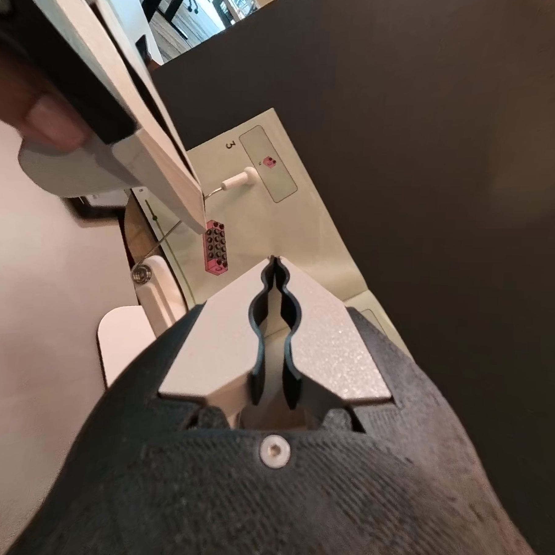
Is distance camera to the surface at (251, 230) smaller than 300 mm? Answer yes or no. yes
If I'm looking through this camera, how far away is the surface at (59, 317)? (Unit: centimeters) About 22.0 cm.
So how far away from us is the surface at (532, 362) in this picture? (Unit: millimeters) 126 mm from the camera.
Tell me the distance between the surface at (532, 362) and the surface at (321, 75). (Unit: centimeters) The distance is about 20.5 cm.
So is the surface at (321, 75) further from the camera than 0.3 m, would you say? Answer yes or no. no
